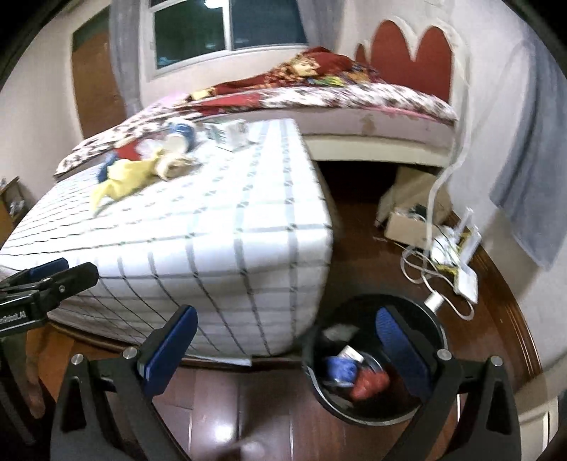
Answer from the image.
Relative to the camera, the point at [405, 229] is deeper than the point at [152, 242] by 54.1 cm.
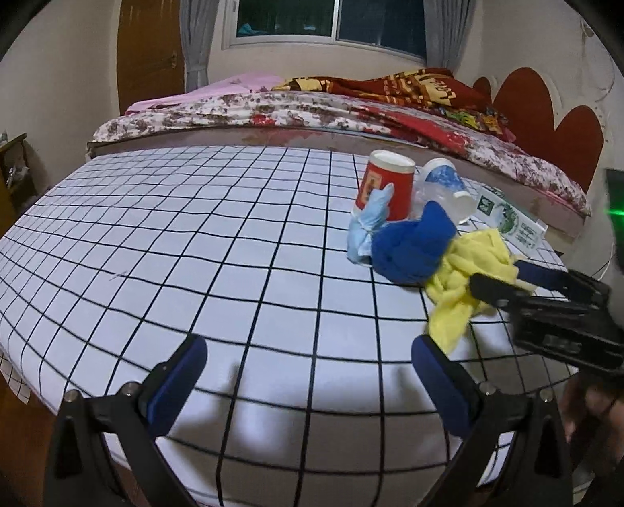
Relative to the camera, the point at [457, 132] is deeper than the point at [294, 212] by 25.8 cm.
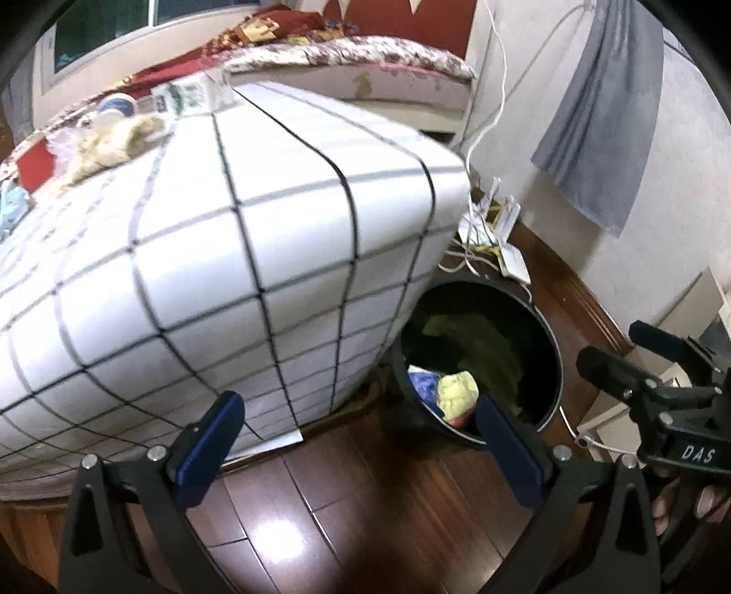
Relative to the camera, the point at [573, 172] is deeper than the point at [148, 280] by 37.4 cm.
